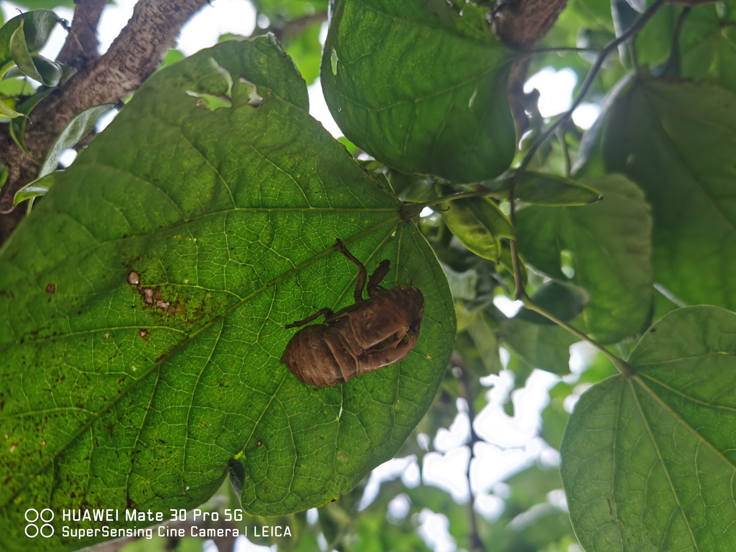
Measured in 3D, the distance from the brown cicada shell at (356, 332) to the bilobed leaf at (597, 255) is 0.072 m.
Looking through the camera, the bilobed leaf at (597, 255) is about 0.181 m away.
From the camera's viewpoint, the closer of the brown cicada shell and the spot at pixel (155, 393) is the spot at pixel (155, 393).
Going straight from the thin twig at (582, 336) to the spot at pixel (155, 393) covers 0.092 m.
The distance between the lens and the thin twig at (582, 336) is 0.154 m.
